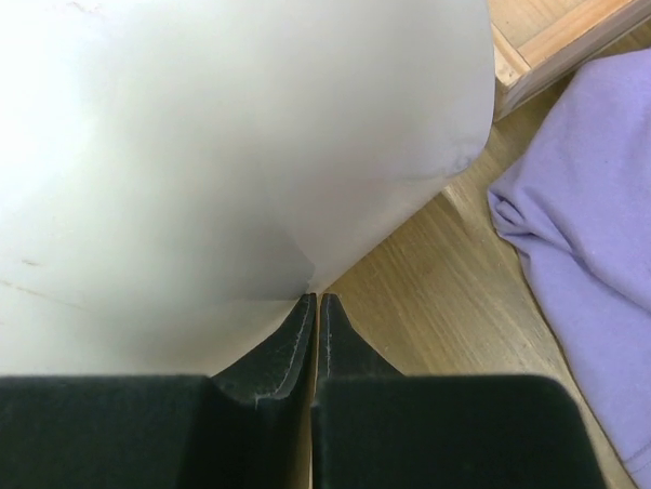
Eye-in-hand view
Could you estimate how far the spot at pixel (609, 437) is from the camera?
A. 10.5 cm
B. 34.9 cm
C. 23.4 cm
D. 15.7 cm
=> C.
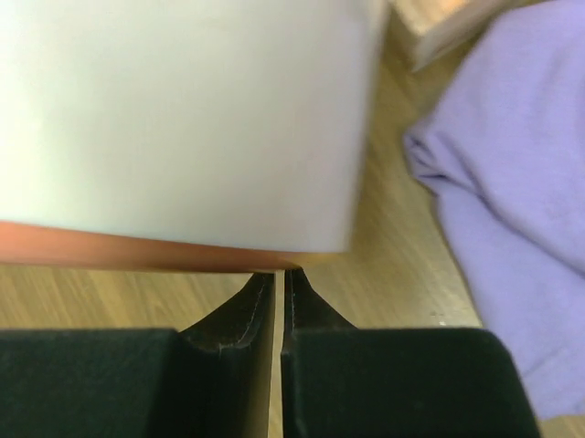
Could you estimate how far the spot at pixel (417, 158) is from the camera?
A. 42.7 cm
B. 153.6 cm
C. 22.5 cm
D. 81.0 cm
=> C.
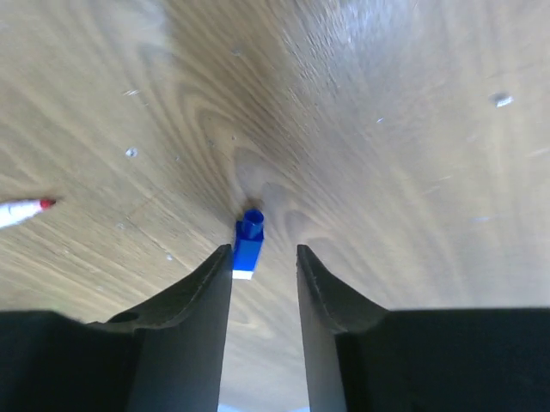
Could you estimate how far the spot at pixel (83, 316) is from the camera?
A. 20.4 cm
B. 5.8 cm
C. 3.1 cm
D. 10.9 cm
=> A.
